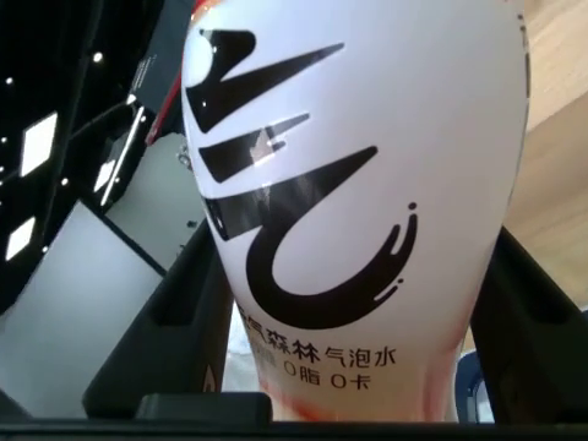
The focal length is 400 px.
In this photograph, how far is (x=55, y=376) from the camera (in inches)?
31.14

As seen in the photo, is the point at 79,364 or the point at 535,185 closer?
the point at 535,185

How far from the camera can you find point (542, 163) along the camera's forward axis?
36.1cm

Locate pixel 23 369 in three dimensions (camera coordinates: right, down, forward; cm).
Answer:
(-50.8, 28.1, 79.2)

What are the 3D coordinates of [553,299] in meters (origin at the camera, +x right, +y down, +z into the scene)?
(0.054, 0.016, 0.081)

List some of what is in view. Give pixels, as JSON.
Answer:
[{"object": "bottle", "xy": [343, 233]}]

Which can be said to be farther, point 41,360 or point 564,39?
point 41,360

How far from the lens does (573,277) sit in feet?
0.863

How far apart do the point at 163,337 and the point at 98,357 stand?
79.1 cm

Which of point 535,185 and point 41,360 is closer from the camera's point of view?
point 535,185

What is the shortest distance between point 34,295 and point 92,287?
0.110 metres

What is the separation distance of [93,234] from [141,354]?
0.624 m

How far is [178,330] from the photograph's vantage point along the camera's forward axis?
0.081 metres

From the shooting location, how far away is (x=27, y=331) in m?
0.751

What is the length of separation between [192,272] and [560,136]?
387mm

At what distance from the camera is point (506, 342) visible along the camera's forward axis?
82 mm

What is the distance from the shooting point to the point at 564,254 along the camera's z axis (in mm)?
281

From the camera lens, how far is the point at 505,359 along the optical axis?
82mm
